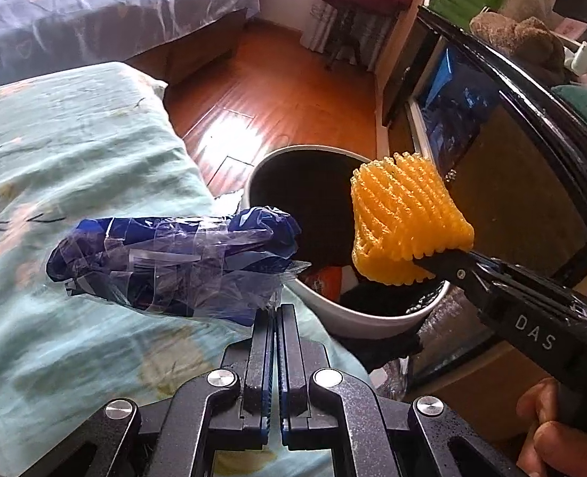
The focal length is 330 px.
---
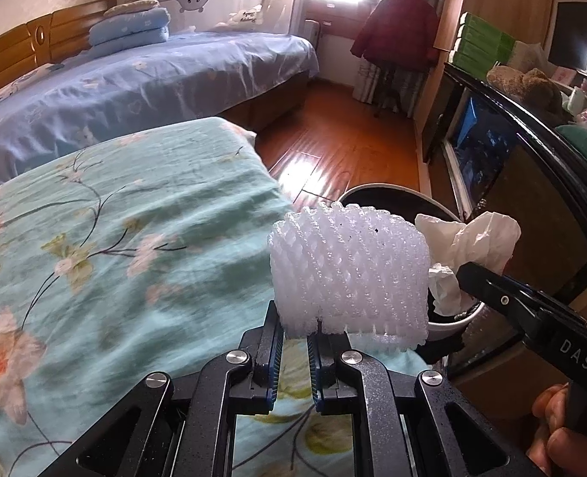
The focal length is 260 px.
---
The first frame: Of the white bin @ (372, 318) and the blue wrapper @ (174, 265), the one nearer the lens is the blue wrapper.
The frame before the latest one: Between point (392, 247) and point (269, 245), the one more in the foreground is point (269, 245).
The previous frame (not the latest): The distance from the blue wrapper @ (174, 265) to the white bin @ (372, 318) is fifteen centimetres.
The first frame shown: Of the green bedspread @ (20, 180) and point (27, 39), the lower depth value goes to the green bedspread @ (20, 180).
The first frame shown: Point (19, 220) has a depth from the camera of fifteen centimetres.
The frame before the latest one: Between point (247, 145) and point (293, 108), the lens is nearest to point (247, 145).
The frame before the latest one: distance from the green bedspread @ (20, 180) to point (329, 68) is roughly two hundred seven centimetres
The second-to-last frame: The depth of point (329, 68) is one hundred ninety centimetres.
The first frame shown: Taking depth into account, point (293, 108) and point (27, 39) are one hundred fifteen centimetres apart.
